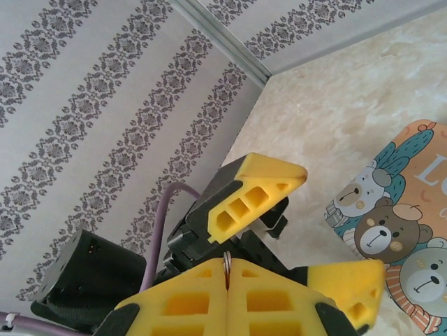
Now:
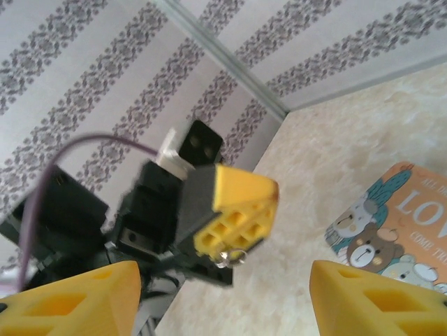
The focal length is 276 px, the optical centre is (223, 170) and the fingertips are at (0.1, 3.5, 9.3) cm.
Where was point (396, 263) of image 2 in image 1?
[423, 249]
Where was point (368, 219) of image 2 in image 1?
[379, 193]
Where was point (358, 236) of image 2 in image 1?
[368, 215]
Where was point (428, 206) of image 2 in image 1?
out of view
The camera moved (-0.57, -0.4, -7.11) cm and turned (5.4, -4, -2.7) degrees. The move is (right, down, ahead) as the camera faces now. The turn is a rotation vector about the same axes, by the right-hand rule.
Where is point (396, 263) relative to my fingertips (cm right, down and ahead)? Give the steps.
Same point in image 1: (423, 249)
Lens distortion: small
With the camera's turn undone = (423, 249) rotated by (-5.4, 4, 2.7) degrees = (457, 294)
Parallax in x = 457 - 396 = 61 px
Pixels from centre = 457 - 223 = 234 px
Depth = (focal length * move right - pixels from centre * move ahead) / parallax = (276 * (-0.57) - 234 * (-7.11)) / 61 = (-157.32 - (-1663.74)) / 61 = 1506.42 / 61 = 24.7 cm
Right of the camera ~ 15.7 cm
Down from the camera ~ 8.4 cm
Offset = (right, down, depth) - fingertips = (15.7, 8.4, 24.7) - (0.1, 3.5, 9.3) = (15.6, 4.9, 15.4) cm
Between the fingers? no
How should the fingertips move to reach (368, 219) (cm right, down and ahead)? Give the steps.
Same point in image 1: (379, 193)
Lens distortion: small
With the camera's turn undone = (379, 193) rotated by (-5.4, 4, 2.7) degrees = (406, 229)
Parallax in x = 406 - 368 = 38 px
Pixels from centre = 406 - 223 = 183 px
Depth = (focal length * move right - pixels from centre * move ahead) / parallax = (276 * (-0.57) - 183 * (-7.11)) / 38 = (-157.32 - (-1301.13)) / 38 = 1143.81 / 38 = 30.1 cm
Right of the camera = (x - centre x) * depth / focal length = (368 - 223) * 30.1 / 276 = 15.8 cm
Down from the camera = (y - centre y) * depth / focal length = (219 - 170) * 30.1 / 276 = 5.3 cm
Offset = (right, down, depth) - fingertips = (15.8, 5.3, 30.1) - (0.1, 3.5, 9.3) = (15.7, 1.8, 20.8) cm
Between the fingers? no
